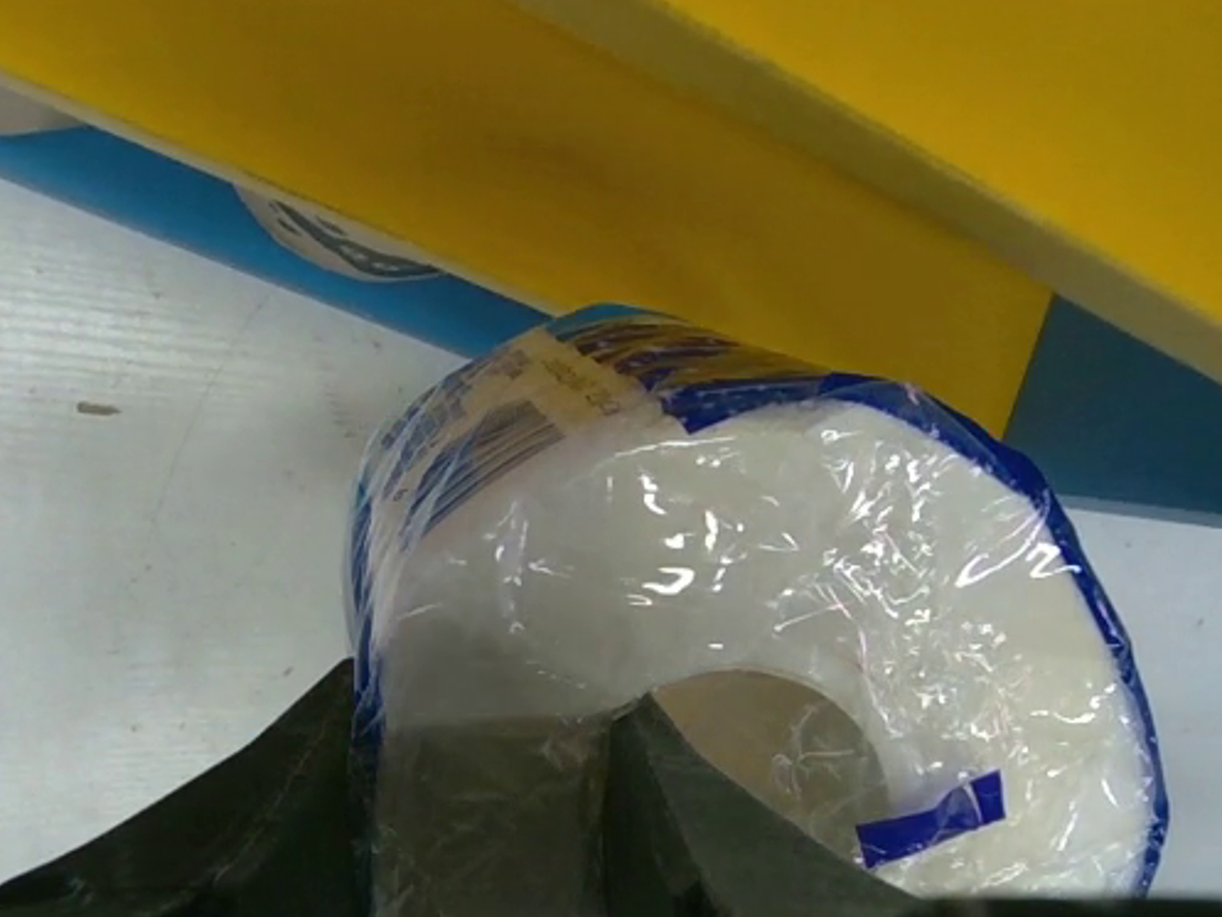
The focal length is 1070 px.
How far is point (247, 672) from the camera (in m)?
0.358
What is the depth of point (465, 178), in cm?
21.4
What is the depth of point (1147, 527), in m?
0.481
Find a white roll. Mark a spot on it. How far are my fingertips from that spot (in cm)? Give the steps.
Where the fingertips would meet: pixel (493, 690), depth ≈ 14.9 cm
White roll: pixel (699, 524), depth ≈ 11.4 cm
Forward = object depth - fingertip depth = 11.4 - 14.9 = -3.5 cm
Right of the fingertips ≈ 2.3 cm
Down from the fingertips ≈ -2.2 cm
Distance = √(forward² + right² + down²) = √((-3.5)² + 2.3² + (-2.2)²) = 4.7 cm
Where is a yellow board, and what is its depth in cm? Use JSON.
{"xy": [1147, 119], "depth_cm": 10.5}
